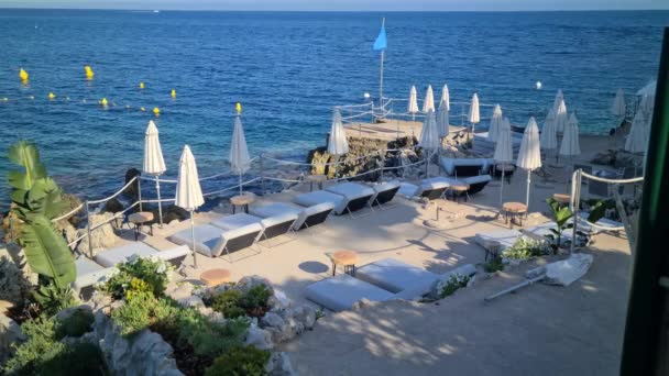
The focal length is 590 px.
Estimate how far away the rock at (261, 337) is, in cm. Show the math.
Edges: (246, 334), (274, 344)
Real span: about 32.6 cm
Apparent span = sqrt((274 - 246)^2 + (344 - 334)^2) = 30 px
Distance from the camera = focal length * real span / apparent span = 590 * 32.6 / 30 = 641.1 cm
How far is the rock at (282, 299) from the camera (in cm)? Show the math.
Edges: (269, 300), (291, 300)
Real span: about 29.7 cm
Apparent span = 291 - 269 = 22 px
Distance from the camera = focal length * real span / apparent span = 590 * 29.7 / 22 = 796.5 cm
